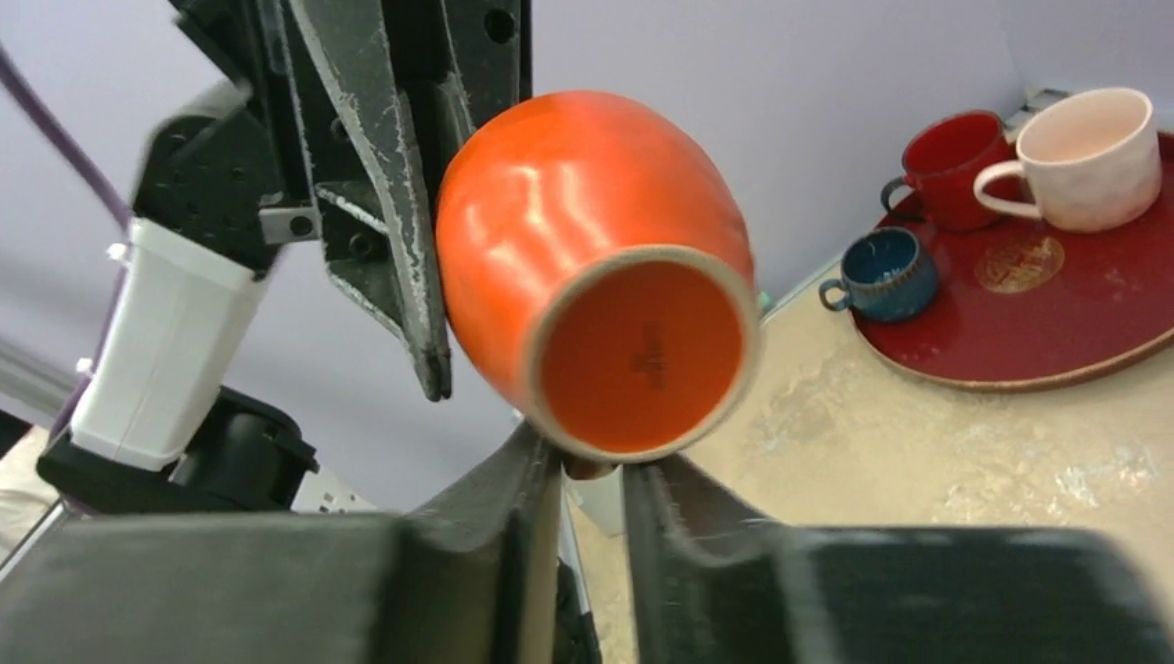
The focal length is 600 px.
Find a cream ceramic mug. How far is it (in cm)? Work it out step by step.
Pixel: (1086, 148)
Edges: (1057, 103), (1075, 231)
Apparent size = sqrt((1075 - 1057)^2 + (231 - 103)^2) = 129 px
Physical size ≈ 11.2 cm
Depth = focal length * physical size / apparent size = 600 * 11.2 / 129 = 52.1 cm
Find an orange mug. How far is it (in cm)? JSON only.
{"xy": [593, 242], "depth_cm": 8.4}
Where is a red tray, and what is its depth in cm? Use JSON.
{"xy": [1050, 311], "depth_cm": 50.3}
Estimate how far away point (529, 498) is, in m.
0.086
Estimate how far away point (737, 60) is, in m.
0.623
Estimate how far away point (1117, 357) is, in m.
0.434
